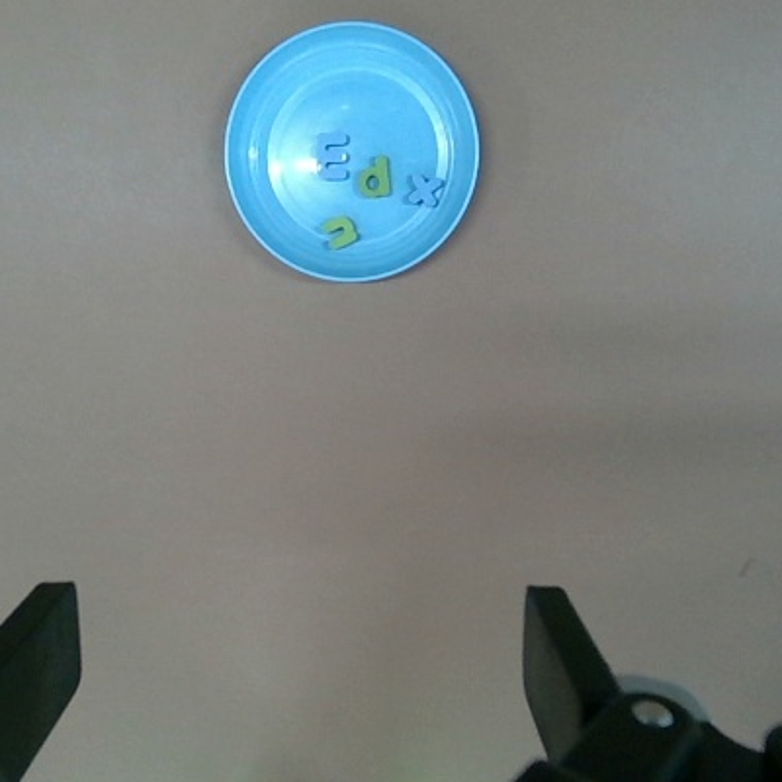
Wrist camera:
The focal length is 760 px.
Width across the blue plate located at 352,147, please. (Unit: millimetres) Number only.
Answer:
196
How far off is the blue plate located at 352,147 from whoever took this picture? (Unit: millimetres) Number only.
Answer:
608
